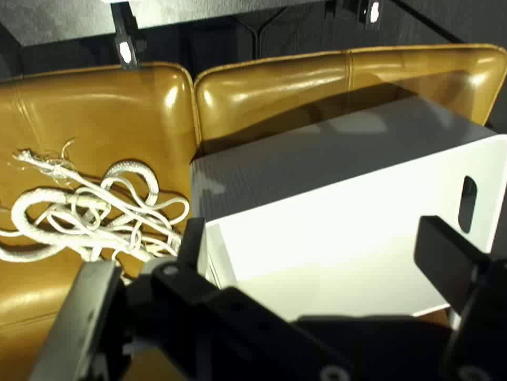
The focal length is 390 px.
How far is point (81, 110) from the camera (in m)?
0.52
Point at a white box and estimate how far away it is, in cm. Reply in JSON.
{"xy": [341, 201], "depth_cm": 62.7}
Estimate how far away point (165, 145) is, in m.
0.55
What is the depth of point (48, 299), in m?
0.68
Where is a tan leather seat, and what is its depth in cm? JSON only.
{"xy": [134, 114], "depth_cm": 52.4}
